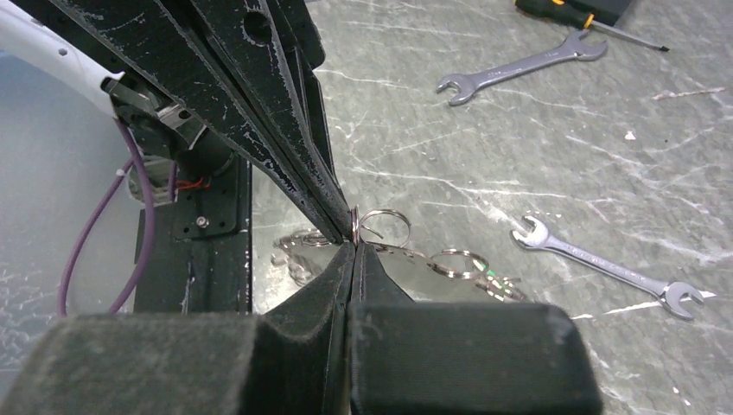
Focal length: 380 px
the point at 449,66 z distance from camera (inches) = 19.1
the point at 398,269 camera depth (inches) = 14.6
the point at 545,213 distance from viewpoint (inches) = 15.2
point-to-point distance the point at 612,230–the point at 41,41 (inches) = 20.7
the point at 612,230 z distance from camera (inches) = 14.7
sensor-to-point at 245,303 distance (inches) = 14.6
